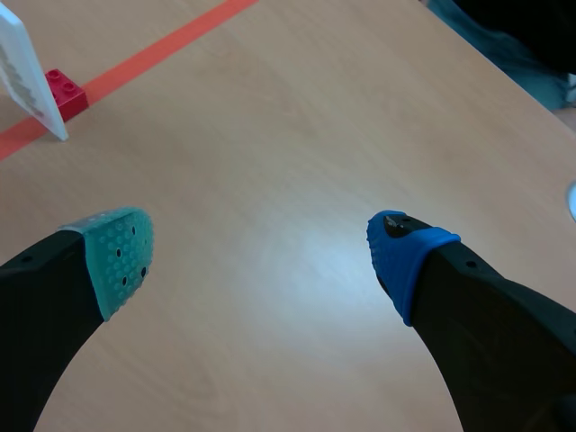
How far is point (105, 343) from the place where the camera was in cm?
24.4

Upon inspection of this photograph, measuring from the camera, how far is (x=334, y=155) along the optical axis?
34.7 cm

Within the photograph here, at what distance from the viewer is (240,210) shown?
0.30 m

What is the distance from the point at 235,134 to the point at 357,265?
0.534 ft

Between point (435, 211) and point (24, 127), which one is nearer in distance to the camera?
point (24, 127)

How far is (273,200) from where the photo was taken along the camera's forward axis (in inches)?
12.33

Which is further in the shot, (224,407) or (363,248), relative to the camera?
(363,248)

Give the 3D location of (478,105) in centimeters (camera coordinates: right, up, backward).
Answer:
(22.6, 13.2, -42.6)

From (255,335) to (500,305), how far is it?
22.5 centimetres

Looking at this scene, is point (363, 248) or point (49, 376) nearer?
point (49, 376)

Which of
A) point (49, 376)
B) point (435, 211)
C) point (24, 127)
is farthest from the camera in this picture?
point (435, 211)

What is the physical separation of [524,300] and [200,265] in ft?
0.80

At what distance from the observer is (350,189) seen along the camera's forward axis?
1.108 feet

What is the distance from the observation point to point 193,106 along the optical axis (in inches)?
12.78

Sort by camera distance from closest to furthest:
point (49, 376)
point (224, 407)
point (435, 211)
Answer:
1. point (49, 376)
2. point (224, 407)
3. point (435, 211)

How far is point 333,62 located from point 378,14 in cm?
11.3

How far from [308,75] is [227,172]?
147mm

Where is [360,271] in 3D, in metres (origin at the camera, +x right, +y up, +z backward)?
(0.059, -0.051, -0.312)

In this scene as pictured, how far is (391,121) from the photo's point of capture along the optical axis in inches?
14.98

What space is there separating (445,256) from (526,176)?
0.40 metres

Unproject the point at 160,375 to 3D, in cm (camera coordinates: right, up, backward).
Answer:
(-9.4, -11.4, -24.6)

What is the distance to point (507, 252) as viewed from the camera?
360mm

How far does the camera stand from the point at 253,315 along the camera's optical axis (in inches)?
10.86
